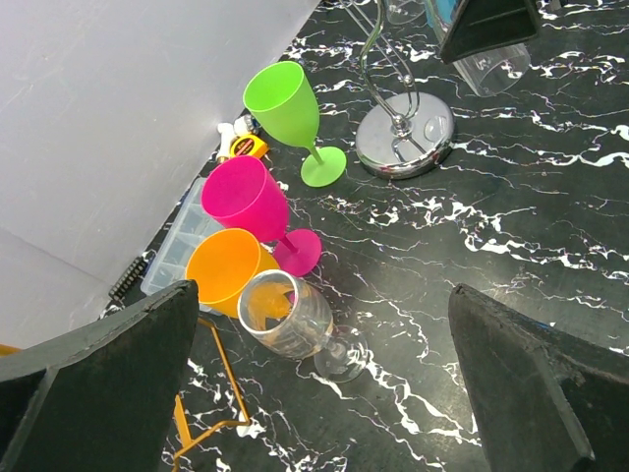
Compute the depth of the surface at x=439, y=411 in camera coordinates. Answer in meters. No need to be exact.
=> 0.43 m
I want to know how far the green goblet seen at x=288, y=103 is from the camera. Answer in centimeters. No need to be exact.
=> 51 cm
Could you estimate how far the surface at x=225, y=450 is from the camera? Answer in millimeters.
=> 502 mm
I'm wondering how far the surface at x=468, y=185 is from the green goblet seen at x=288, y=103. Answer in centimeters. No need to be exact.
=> 25 cm
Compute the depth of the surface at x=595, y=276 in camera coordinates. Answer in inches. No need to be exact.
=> 17 in
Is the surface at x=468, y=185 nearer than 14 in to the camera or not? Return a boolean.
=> False
